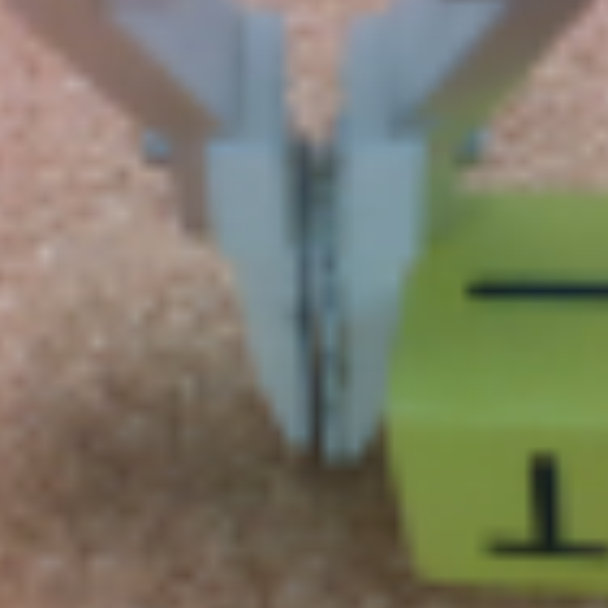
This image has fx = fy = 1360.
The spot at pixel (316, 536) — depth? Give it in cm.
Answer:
17.2 cm
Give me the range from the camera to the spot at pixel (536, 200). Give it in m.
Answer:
0.185 m
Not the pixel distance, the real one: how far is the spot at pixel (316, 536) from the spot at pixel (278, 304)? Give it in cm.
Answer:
5.8 cm
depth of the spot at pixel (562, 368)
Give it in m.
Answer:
0.135 m
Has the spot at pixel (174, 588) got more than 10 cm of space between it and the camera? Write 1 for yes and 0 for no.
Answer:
1
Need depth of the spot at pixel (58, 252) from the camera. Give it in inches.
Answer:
8.6 in
